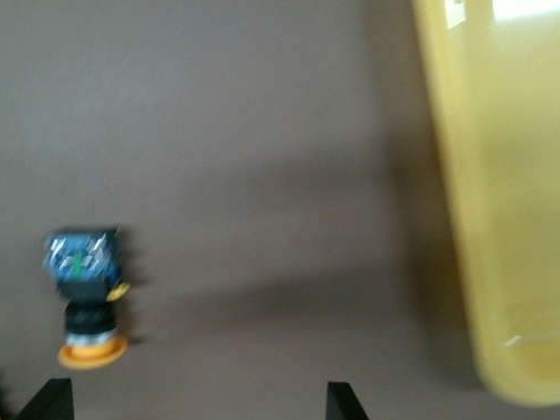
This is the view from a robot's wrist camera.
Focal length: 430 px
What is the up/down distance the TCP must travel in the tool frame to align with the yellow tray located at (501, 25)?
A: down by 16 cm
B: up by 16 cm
B
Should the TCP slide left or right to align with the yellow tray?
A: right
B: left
A
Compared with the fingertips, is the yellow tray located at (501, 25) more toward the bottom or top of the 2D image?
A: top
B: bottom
A
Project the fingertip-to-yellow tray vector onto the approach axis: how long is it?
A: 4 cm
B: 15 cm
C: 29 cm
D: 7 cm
D
